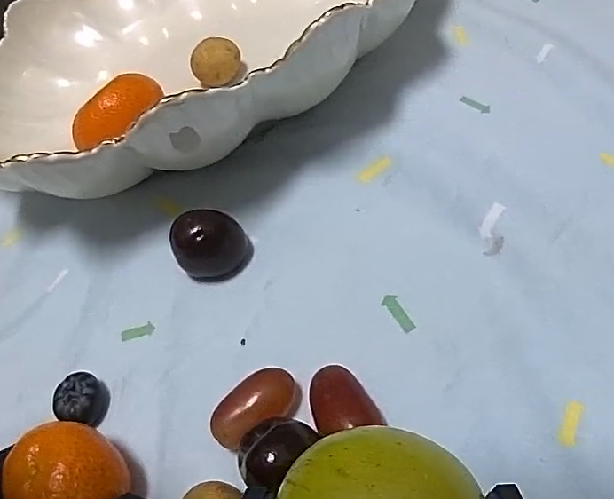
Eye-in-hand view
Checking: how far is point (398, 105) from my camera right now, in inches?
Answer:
9.6 in
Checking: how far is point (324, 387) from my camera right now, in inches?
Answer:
6.2 in
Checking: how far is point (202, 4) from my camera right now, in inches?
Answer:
13.8 in
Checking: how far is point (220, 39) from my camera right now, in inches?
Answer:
10.6 in
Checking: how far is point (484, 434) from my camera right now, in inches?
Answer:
5.8 in
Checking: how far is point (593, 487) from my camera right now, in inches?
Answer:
5.0 in
